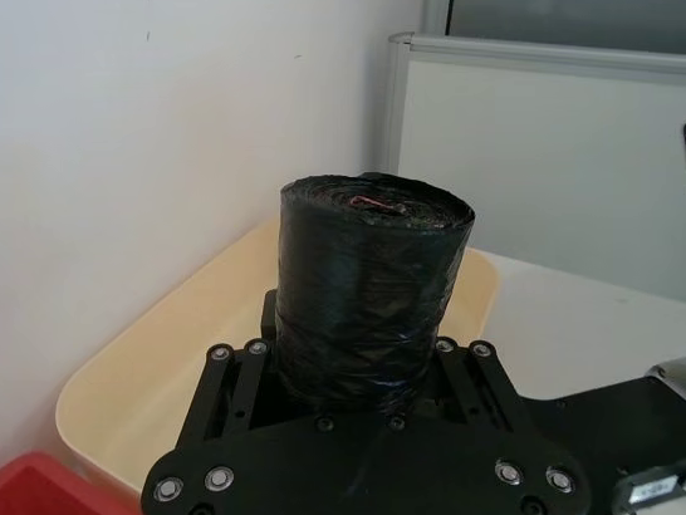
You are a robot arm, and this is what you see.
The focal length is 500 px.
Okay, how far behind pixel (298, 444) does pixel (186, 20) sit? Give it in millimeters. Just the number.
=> 289
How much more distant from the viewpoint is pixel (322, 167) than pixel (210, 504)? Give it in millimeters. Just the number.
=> 662
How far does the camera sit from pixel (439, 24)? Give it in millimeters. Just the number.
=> 1191
